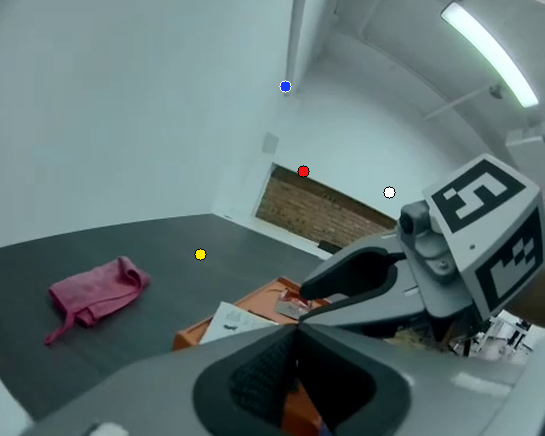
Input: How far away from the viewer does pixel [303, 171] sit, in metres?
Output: Around 1.8 metres.
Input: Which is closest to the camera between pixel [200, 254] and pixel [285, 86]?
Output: Pixel [200, 254] is closer to the camera.
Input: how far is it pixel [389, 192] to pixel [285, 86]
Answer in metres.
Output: approx 1.5 metres
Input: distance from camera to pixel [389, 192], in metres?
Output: About 1.8 metres.
